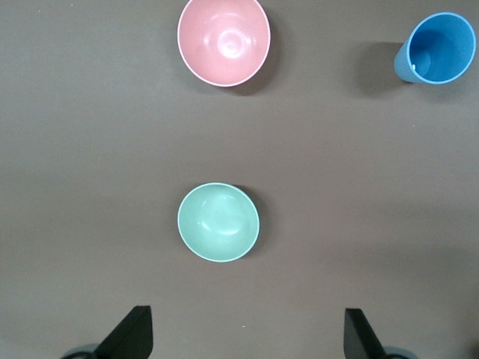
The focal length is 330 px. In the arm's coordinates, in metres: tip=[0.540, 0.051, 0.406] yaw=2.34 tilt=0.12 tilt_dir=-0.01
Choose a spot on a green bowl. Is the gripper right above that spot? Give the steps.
Green bowl: pixel (217, 219)
Spot straight below the gripper: (284, 182)
Gap right in the image ≈ -0.121 m
Gap up in the image ≈ -0.066 m
Image right, in the arm's axes = (cos(yaw), sin(yaw)) = (cos(2.34), sin(2.34)) = (-0.696, 0.718)
Image up, in the arm's axes = (-sin(yaw), cos(yaw)) = (-0.718, -0.696)
Move = gap right × image right + gap up × image up = -0.121 × (-0.696, 0.718) + (-0.066) × (-0.718, -0.696) = (0.132, -0.041) m
Goal = tip + move = (0.540, 0.051) + (0.132, -0.041) = (0.672, 0.010) m
Distance to move = √(0.132² + (-0.041)²) = 0.138 m
Lined up (within 0.02 m)? 0.138 ≥ 0.02, so no
